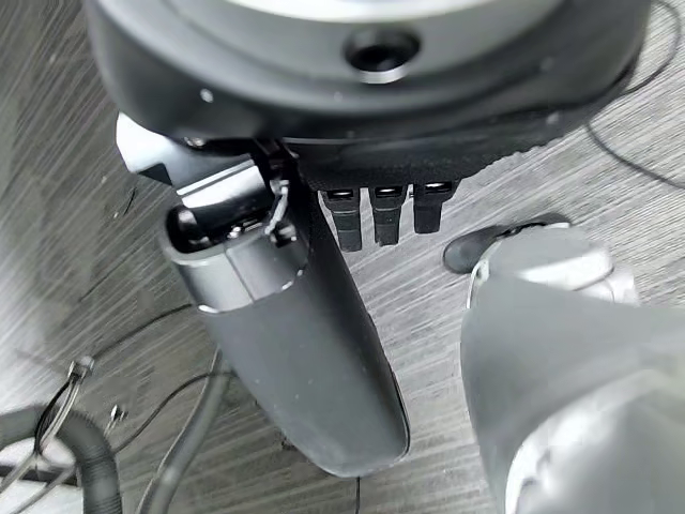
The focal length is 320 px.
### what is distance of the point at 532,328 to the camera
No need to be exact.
Close to 0.15 meters.

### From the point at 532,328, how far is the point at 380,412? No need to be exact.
Somewhere around 0.10 meters.

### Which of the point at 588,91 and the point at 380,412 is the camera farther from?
The point at 380,412 is further away.

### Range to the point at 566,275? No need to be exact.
Close to 0.22 meters.

